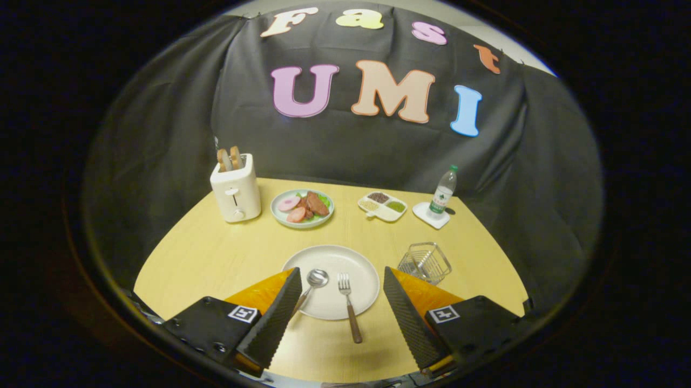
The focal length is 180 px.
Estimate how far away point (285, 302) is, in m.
0.089
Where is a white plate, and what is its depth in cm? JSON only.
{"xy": [353, 266], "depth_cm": 37.4}
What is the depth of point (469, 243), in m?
0.485
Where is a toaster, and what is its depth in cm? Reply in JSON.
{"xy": [236, 192], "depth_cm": 40.6}
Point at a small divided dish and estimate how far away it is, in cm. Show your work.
Location: (382, 207)
Edges: (360, 199), (403, 213)
Apparent size = sqrt((403 - 360)^2 + (213 - 199)^2) = 45 px
Real size ≈ 17.1 cm
Distance = focal length * real size / apparent size = 180 * 17.1 / 45 = 68.4 cm
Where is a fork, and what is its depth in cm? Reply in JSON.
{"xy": [347, 304], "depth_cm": 27.8}
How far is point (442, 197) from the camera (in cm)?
55.5
